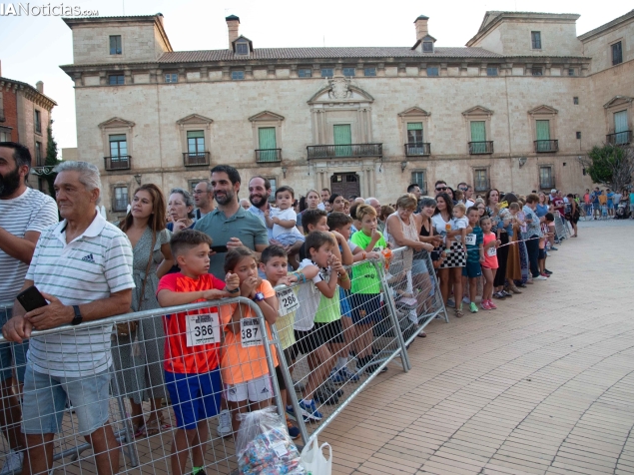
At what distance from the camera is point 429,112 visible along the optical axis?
33.3 m

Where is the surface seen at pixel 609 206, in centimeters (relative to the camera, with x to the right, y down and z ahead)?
(1763, -189, 2995)

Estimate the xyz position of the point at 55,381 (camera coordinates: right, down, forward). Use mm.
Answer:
(-1350, 745, 2574)

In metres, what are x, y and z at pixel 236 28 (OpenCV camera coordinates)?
(-5.85, -15.13, 36.05)

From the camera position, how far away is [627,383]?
171 inches

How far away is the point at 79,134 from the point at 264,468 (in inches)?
1284

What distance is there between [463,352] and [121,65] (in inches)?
1211

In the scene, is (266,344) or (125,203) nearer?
(266,344)

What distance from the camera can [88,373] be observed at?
8.38ft

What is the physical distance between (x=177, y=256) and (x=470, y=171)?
108 feet

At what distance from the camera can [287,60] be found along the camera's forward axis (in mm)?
31788

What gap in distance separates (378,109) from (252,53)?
31.4ft

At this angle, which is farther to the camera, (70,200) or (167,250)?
(167,250)

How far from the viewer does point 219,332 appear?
9.25ft

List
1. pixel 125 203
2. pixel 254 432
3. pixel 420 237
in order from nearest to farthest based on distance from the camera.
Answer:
pixel 254 432 → pixel 420 237 → pixel 125 203

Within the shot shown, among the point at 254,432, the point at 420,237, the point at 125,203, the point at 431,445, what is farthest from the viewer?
the point at 125,203

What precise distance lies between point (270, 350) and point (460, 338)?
3679mm

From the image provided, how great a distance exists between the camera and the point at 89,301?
8.52 feet

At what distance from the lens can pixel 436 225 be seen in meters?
7.40

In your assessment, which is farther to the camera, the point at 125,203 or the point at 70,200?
the point at 125,203

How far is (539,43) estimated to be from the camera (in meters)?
35.9

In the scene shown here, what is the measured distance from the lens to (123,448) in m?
3.22

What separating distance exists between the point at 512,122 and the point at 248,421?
3579cm
